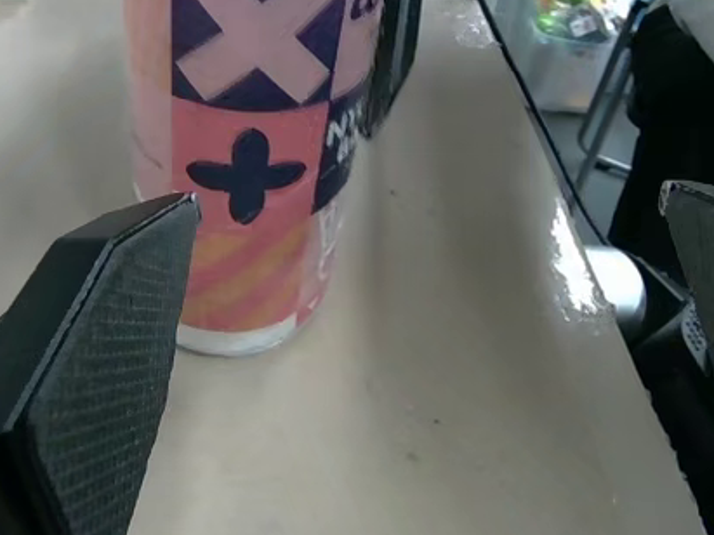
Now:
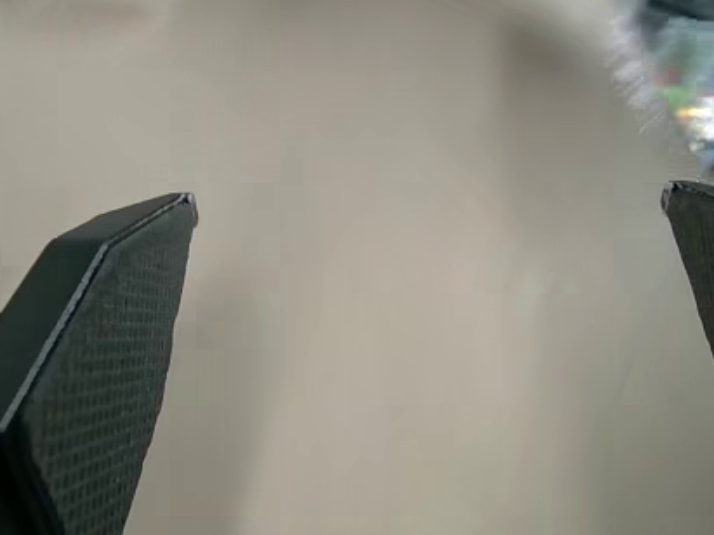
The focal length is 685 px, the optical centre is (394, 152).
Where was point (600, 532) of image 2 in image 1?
[359, 290]
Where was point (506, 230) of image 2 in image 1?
hidden
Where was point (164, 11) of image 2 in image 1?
[25, 16]
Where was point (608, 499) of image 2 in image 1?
[368, 271]
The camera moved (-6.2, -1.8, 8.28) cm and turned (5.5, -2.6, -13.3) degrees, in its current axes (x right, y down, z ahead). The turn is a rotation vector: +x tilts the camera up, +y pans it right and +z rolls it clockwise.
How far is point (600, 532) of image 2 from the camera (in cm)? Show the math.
Match in image 1: (359, 290)
Lens distortion: small
Without the rotation = (359, 290) rotated by (-5.5, 2.6, 13.3) degrees = (350, 350)
Disparity in x = 350 - 600 = -250 px
Pixels from centre = 350 - 394 = -44 px
Depth = (focal length * move right - pixels from centre * move ahead) / disparity = (685 * (-6.2) - (-44) * 8.28) / (-250) = (-4247 - (-364.32)) / (-250) = -3882.68 / (-250) = 15.5 cm
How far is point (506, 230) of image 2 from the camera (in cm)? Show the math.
Match in image 1: hidden, so can't triangulate
Depth: about 23.9 cm
